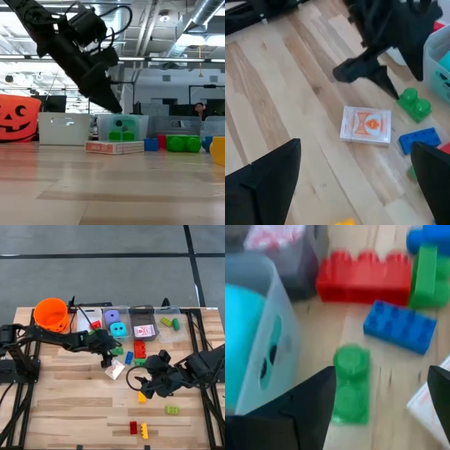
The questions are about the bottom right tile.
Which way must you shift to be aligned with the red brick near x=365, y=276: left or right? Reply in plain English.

Compared with the jaws, the red brick near x=365, y=276 is off to the left.

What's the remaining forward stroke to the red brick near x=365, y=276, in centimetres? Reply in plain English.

The forward offset of the red brick near x=365, y=276 from the gripper's fingertips along the gripper's axis is 11.8 cm.

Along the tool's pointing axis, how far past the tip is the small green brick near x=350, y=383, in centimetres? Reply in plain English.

Measured along the approach axis, the fingertips are short of the small green brick near x=350, y=383 by 4.9 cm.

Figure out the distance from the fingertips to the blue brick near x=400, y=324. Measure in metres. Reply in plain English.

Straight-line range from the fingertips to the blue brick near x=400, y=324: 0.092 m.

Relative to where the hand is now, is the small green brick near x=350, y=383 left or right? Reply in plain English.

Relative to the end effector, the small green brick near x=350, y=383 falls on the left.

